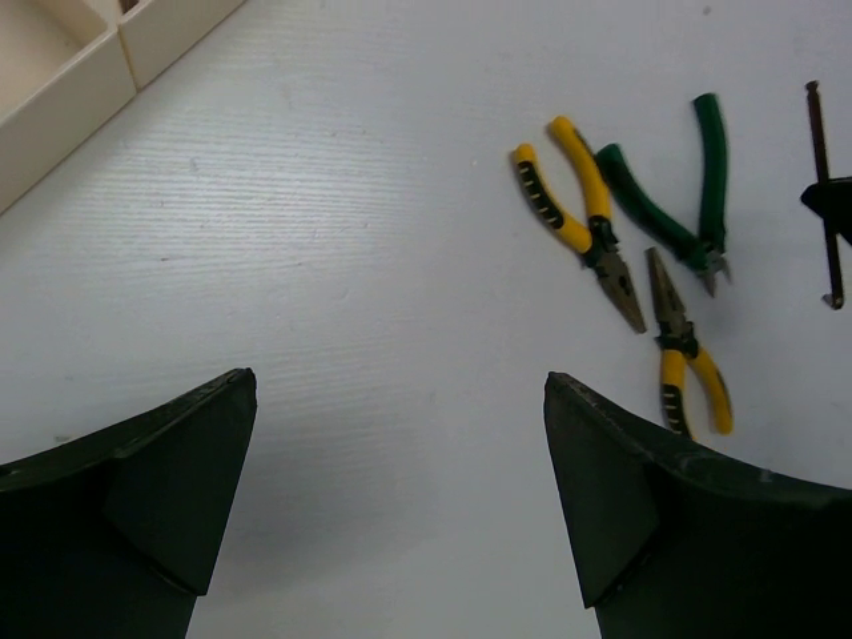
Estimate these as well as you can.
<question>Suppose you drive the end effector forward by 300 millimeters. Would you still come up short of the yellow pliers at column 595, row 242? (Y/N)</question>
<answer>N</answer>
<question>is the yellow pliers at column 595, row 242 more right than the gripper fingers
(Y/N)</question>
<answer>Y</answer>
